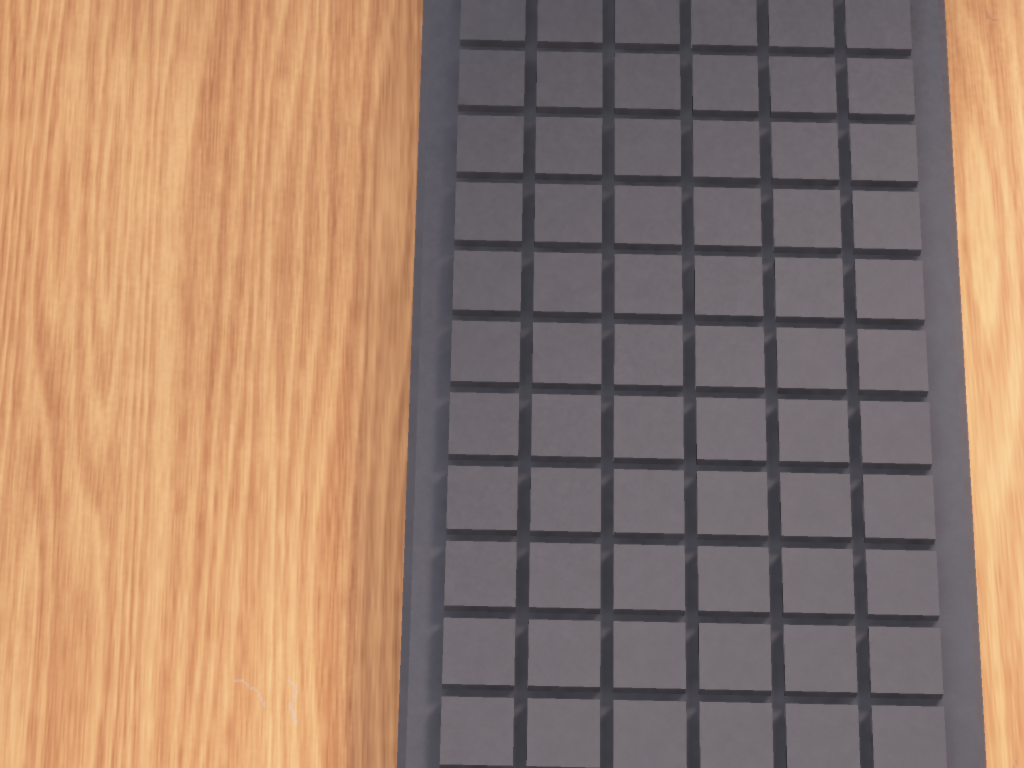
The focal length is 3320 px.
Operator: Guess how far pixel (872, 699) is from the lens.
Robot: 73.8 centimetres
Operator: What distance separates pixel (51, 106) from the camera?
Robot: 82.5 centimetres
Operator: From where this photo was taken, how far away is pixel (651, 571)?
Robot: 74.9 centimetres
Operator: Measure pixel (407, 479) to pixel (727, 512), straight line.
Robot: 7.4 centimetres
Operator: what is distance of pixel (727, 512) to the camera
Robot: 75.6 centimetres
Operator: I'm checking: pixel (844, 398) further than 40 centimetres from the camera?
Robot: yes
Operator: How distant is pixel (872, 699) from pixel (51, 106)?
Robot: 25.4 centimetres
